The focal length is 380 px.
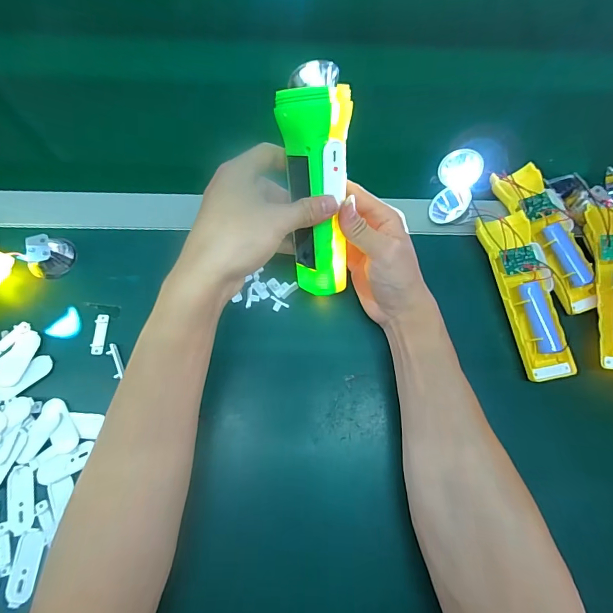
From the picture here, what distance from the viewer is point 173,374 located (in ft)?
0.800

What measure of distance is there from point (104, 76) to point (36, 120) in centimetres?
22.9

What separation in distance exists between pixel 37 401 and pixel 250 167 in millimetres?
270

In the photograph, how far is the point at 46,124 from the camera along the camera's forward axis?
0.925 meters

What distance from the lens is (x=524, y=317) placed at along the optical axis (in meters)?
0.369

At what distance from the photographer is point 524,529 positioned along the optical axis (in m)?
0.276

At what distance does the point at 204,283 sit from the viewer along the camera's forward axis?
23.3 centimetres

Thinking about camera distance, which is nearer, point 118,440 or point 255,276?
point 118,440

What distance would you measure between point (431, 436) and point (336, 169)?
21.6 centimetres

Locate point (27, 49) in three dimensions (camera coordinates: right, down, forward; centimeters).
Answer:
(-64.0, -59.2, 80.0)

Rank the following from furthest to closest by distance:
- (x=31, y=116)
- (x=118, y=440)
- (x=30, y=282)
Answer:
(x=31, y=116), (x=30, y=282), (x=118, y=440)

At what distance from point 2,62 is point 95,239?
833 mm

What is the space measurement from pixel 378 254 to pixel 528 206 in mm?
207

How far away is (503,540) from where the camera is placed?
27.2 cm

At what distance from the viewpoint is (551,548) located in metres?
0.279

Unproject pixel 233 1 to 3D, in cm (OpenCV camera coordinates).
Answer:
(-13.5, -55.9, 64.7)

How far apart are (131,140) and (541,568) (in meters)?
1.145

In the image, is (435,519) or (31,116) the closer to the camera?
(435,519)

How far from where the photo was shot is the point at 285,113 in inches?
10.59

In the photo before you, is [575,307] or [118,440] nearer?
[118,440]

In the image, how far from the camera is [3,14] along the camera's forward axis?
28.11 inches

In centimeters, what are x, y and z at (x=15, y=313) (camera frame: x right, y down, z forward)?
(-27.9, 0.4, 35.1)

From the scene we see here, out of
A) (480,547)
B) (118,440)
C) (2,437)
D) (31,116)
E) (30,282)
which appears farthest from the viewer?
(31,116)
